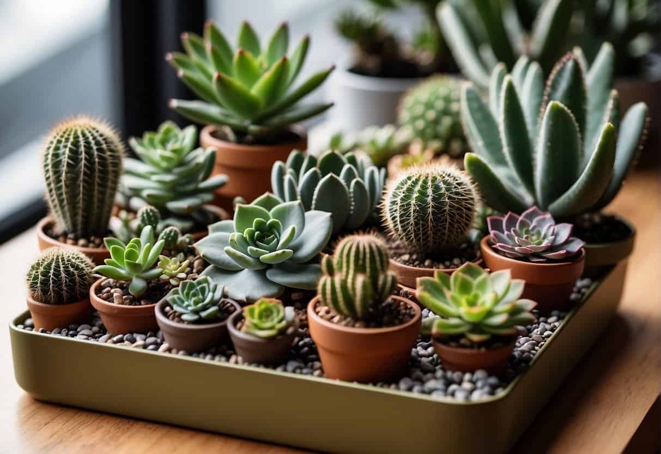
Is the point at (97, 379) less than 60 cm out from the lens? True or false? False
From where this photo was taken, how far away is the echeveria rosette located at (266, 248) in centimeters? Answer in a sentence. The camera's distance to the echeveria rosette located at (266, 248) comes out to 102.9 cm.
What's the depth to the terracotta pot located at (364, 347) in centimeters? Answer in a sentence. The z-distance from the camera to the terracotta pot located at (364, 347) is 94.9 cm.
